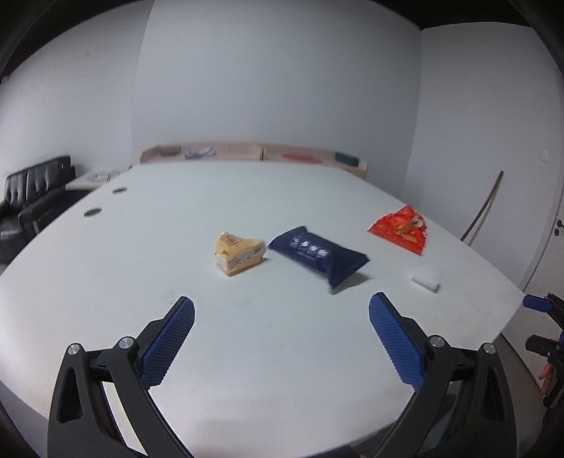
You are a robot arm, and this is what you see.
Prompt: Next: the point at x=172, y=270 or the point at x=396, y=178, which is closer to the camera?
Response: the point at x=172, y=270

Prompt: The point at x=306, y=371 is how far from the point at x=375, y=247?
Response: 30.8 cm

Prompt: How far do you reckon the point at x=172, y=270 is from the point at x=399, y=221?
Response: 52.5 cm

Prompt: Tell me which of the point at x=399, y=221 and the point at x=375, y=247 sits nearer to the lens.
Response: the point at x=375, y=247

